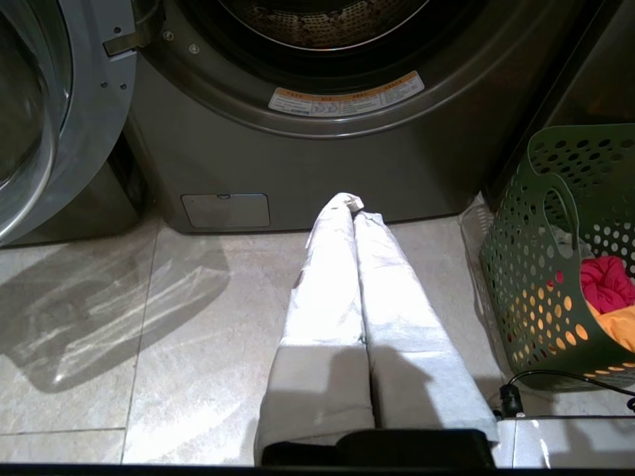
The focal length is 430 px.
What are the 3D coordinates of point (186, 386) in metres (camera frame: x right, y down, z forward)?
(-0.232, 0.263, 0.758)

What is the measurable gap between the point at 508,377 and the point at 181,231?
27.41 inches

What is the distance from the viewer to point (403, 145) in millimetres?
739

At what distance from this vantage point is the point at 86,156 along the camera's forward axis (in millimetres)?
537

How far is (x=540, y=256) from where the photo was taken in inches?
25.03

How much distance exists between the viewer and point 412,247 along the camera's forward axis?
0.921 metres

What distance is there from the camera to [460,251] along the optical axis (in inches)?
36.33

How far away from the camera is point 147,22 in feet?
1.614

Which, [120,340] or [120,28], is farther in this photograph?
[120,340]

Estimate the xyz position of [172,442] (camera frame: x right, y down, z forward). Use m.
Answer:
(-0.242, 0.341, 0.710)

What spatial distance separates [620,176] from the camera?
2.545ft

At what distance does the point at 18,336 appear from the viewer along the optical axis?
79.3cm

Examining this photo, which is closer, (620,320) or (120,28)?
(120,28)

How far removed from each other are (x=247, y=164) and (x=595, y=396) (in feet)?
2.458

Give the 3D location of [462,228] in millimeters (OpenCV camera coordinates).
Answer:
(319, -22, 953)

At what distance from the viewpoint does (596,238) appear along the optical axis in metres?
0.854

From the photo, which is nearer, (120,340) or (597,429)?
(597,429)

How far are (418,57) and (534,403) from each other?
0.622 metres

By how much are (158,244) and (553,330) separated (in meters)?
0.741

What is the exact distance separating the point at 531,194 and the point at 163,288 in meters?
0.682

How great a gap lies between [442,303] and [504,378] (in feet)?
0.570
